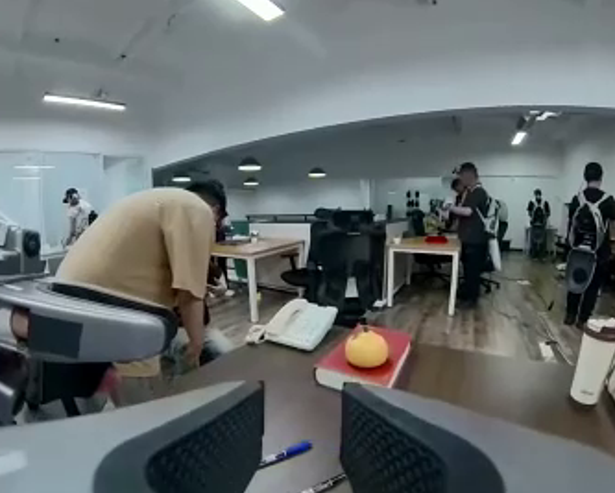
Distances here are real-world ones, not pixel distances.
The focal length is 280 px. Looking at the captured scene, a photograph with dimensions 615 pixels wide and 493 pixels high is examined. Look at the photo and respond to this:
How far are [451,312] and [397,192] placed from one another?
356.2 cm

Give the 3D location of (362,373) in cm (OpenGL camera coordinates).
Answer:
(12.1, -27.6, -56.5)

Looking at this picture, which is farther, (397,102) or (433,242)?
(433,242)

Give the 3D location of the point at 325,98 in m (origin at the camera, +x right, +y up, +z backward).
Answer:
(0.226, 1.758, -3.086)

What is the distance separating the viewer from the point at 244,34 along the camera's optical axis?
318.1 cm

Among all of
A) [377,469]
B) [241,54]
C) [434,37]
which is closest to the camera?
[377,469]

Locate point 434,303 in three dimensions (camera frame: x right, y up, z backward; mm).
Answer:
(1562, -695, -3199)

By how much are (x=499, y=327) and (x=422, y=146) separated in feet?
14.983

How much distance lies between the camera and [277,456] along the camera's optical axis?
0.383 m

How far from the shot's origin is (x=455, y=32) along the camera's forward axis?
88.47 inches

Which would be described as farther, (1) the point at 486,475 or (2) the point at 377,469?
(2) the point at 377,469

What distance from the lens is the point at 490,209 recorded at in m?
2.922

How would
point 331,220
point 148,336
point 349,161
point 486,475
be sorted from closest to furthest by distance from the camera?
1. point 486,475
2. point 148,336
3. point 331,220
4. point 349,161

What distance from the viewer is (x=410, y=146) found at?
5779mm

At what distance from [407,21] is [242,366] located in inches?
138.08

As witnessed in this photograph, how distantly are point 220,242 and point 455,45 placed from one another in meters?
3.368

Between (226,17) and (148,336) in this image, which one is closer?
(148,336)

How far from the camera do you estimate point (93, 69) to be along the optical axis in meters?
3.270

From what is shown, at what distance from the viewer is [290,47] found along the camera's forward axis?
10.363ft

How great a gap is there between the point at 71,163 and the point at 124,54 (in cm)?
215.2

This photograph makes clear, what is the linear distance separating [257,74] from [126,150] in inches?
122.39

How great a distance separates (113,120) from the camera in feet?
14.299

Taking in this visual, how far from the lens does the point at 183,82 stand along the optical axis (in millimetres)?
4246
